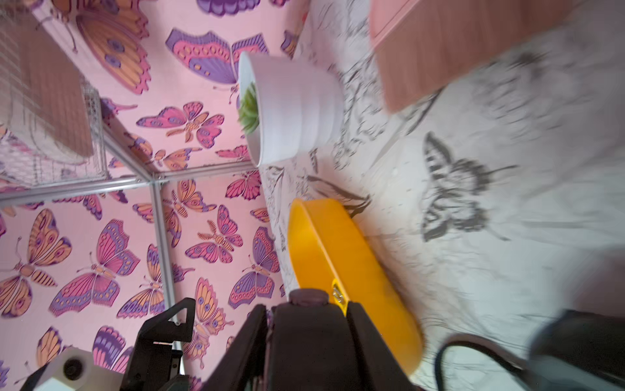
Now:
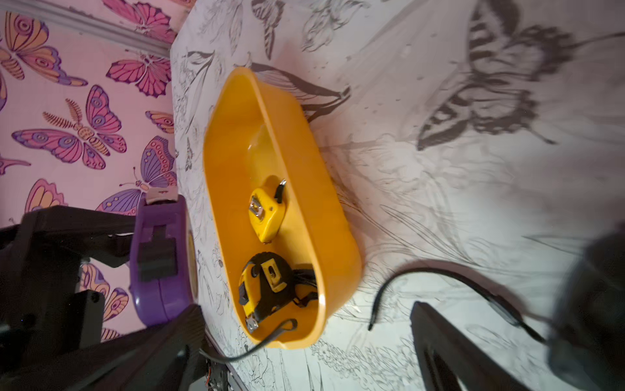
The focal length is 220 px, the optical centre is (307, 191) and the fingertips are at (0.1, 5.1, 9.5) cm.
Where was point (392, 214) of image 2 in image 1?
[425, 292]
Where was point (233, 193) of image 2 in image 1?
[314, 277]
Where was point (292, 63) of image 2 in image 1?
[331, 176]
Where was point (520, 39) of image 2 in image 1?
[457, 167]
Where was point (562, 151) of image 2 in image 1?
[514, 246]
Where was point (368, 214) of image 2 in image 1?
[409, 291]
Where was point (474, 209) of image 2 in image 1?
[477, 290]
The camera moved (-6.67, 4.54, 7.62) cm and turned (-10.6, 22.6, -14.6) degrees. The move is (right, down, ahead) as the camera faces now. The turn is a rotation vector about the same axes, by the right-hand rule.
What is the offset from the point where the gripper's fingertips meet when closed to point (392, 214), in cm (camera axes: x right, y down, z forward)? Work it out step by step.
Same point in image 1: (425, 292)
Lens distortion: small
Corrected for the turn = (425, 292) rotated by (10.6, -22.6, 14.6) degrees = (306, 251)
Shift in x = 306 - 392 = -86 px
Pixels from centre = 306 - 307 = -1 px
Depth = (focal length · move right - pixels from centre · move ahead) / shift = (220 · (-6.67) - (-1) · 7.62) / (-86) = (-1467.4 - (-7.62)) / (-86) = -1459.78 / (-86) = 17.0 cm
Right of the camera = (x - centre x) · depth / focal length = (392 - 307) · 17.0 / 220 = 6.6 cm
Down from the camera = (y - centre y) · depth / focal length = (214 - 191) · 17.0 / 220 = 1.8 cm
Offset = (right, down, depth) - fingertips = (6.6, 1.8, 17.0) - (0.1, 5.1, 9.5) = (6.5, -3.3, 7.5) cm
Between the fingers? no
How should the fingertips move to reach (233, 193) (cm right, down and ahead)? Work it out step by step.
Same point in image 1: (314, 277)
Lens distortion: small, but non-square pixels can throw off triangulation
Estimated depth ≈ 30.4 cm
Right of the camera = (x - centre x) · depth / focal length = (233 - 307) · 30.4 / 220 = -10.2 cm
Down from the camera = (y - centre y) · depth / focal length = (193 - 191) · 30.4 / 220 = 0.3 cm
Offset = (right, down, depth) - fingertips = (-10.2, 0.3, 30.4) - (0.1, 5.1, 9.5) = (-10.3, -4.8, 20.9) cm
Between the fingers? no
